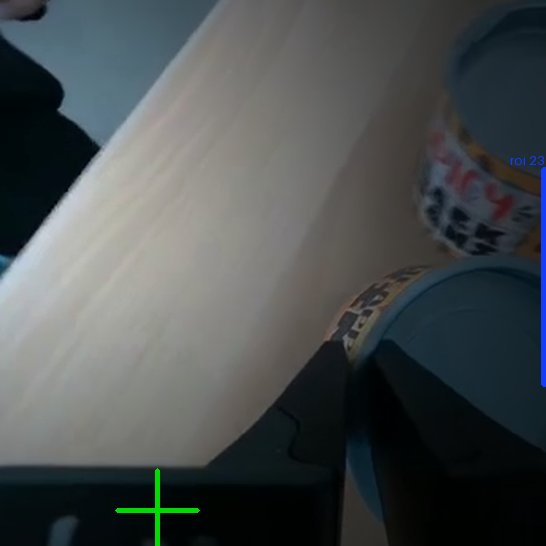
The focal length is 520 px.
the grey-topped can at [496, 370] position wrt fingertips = right: 31 millimeters; down: 3 millimeters; forward: 3 millimeters
